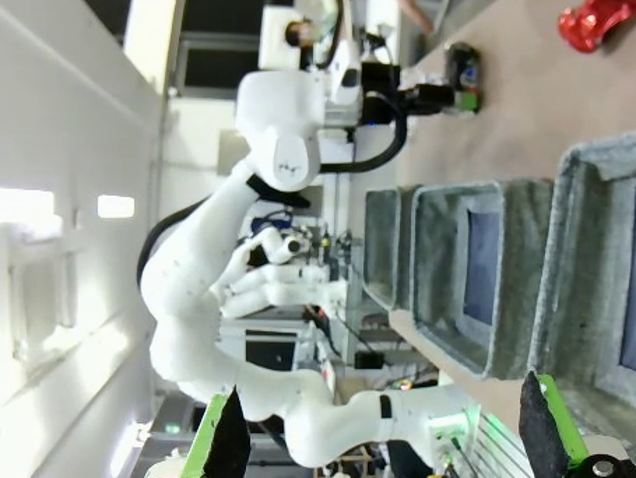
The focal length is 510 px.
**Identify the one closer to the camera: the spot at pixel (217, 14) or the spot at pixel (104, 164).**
The spot at pixel (104, 164).

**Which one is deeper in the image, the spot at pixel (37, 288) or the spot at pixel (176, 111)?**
The spot at pixel (176, 111).

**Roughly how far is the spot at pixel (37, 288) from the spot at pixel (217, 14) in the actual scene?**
Approximately 4.54 m.

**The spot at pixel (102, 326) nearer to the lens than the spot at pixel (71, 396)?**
No.

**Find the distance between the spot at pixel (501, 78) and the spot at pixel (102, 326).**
Approximately 4.29 m.

